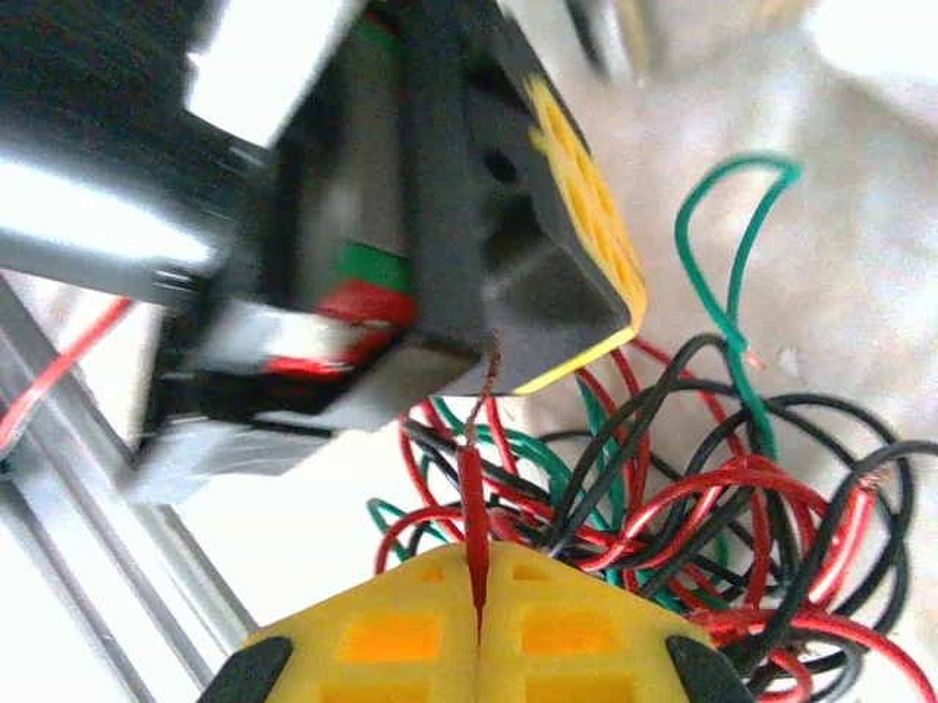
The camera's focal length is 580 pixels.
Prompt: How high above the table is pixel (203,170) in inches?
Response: about 5.3 inches

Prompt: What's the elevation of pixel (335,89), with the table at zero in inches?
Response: about 5.2 inches

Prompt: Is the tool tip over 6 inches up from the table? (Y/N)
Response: N

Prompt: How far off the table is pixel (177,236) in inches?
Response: about 5.2 inches

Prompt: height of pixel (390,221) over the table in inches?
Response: about 5.2 inches

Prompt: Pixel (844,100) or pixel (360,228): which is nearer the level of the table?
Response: pixel (844,100)

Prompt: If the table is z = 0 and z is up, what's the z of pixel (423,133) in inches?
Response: about 4.9 inches

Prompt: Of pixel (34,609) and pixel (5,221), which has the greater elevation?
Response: pixel (5,221)

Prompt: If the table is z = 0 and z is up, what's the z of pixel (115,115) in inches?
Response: about 5.6 inches

